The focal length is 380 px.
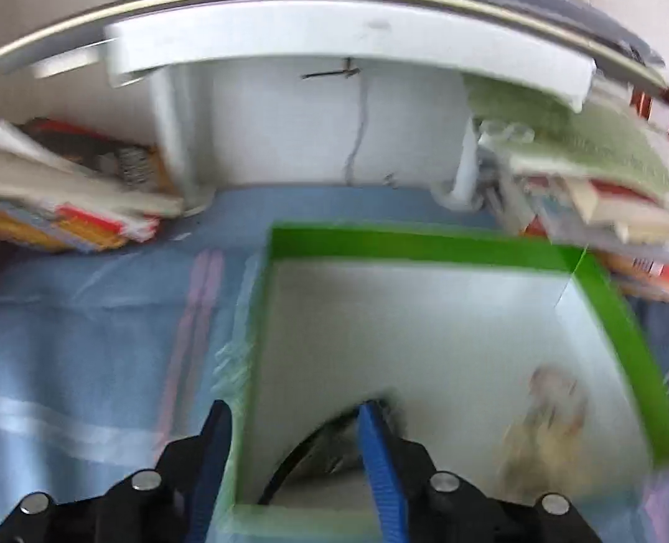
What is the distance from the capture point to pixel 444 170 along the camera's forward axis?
52.5cm

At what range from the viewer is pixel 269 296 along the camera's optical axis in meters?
0.267

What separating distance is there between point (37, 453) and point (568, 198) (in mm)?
469

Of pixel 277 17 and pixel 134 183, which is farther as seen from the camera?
pixel 134 183

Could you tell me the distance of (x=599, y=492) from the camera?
133 millimetres

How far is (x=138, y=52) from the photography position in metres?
0.141

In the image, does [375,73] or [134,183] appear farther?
[375,73]

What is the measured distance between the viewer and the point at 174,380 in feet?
0.826

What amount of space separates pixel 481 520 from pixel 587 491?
13.8 cm

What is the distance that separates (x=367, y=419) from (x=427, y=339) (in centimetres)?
19.8

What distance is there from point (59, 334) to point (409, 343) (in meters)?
0.301

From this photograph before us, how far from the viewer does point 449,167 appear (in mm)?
523

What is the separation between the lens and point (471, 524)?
0.197ft

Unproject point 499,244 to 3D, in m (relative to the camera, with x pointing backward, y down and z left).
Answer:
(-0.287, -0.024, -0.132)

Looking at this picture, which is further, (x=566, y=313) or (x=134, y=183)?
(x=134, y=183)

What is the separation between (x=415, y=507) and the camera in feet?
0.223

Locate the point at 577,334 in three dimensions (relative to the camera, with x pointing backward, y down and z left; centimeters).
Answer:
(-29.8, 5.1, -22.5)

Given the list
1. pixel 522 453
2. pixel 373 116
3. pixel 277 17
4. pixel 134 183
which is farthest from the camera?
pixel 373 116

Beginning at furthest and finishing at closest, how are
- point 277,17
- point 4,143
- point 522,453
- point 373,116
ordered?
point 373,116 → point 4,143 → point 522,453 → point 277,17

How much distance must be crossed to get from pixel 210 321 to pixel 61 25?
244 mm

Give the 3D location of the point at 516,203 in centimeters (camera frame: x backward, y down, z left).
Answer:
(-39.9, -8.1, -20.8)

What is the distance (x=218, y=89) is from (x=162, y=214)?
17.9cm

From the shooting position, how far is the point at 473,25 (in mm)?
146
